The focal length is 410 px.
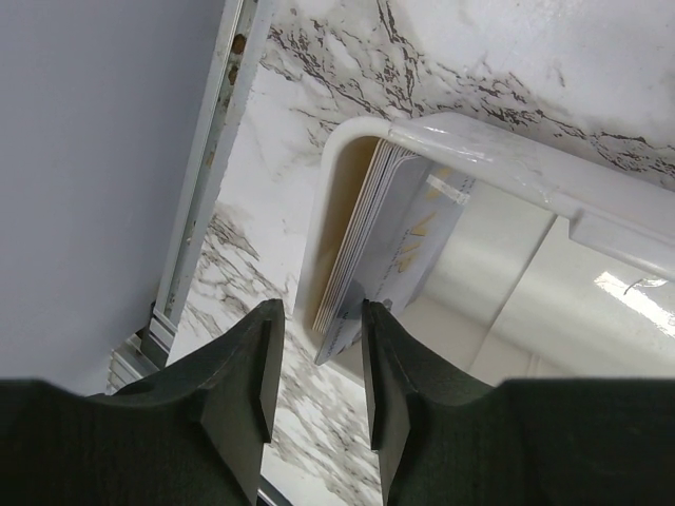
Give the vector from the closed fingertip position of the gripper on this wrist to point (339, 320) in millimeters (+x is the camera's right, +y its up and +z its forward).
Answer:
(6, -3, -3)

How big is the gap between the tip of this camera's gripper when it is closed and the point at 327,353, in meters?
0.02

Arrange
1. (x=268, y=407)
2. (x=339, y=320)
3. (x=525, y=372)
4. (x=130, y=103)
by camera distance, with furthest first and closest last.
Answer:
(x=130, y=103), (x=525, y=372), (x=339, y=320), (x=268, y=407)

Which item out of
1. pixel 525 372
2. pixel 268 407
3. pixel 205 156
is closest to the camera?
pixel 268 407

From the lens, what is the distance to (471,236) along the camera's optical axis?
0.563ft

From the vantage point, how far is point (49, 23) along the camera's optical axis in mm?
166

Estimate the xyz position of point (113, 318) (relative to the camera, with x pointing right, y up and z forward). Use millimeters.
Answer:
(-207, -55, 373)

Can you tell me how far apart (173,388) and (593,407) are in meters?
0.06

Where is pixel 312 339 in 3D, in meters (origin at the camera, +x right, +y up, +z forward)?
(-0.010, -0.029, 0.148)

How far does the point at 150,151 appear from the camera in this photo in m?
0.26

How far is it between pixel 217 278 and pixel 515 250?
0.19 meters

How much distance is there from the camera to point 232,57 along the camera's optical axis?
0.22 meters

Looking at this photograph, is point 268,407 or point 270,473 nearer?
point 268,407

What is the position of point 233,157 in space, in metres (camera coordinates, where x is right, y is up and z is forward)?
(-0.058, 0.055, 0.223)

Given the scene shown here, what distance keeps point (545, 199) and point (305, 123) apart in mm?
126

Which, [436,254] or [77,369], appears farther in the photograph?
[77,369]

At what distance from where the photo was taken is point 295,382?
0.29m

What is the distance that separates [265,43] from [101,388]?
0.45 m

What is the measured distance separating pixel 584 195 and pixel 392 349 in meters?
0.06

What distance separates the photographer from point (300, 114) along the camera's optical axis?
190 mm

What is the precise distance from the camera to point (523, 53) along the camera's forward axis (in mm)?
137

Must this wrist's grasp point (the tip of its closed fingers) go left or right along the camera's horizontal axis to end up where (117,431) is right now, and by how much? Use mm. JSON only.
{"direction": "left", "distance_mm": 18}

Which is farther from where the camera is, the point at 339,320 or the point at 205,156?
the point at 205,156

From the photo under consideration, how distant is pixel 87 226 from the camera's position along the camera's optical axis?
10.34 inches

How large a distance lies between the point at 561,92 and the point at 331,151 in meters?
0.08

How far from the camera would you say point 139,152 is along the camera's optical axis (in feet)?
0.83

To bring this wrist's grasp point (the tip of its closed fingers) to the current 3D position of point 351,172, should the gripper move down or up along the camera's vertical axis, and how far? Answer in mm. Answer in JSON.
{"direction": "up", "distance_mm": 43}
